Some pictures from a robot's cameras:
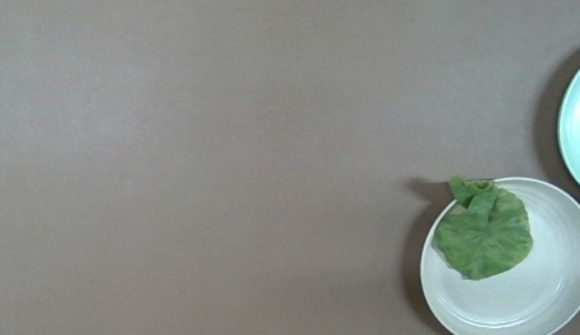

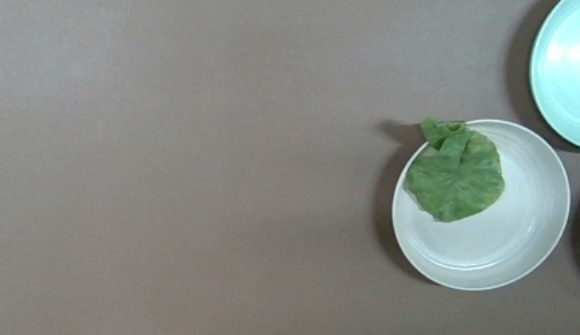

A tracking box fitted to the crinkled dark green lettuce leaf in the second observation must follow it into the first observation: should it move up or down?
down
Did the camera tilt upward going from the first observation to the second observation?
no
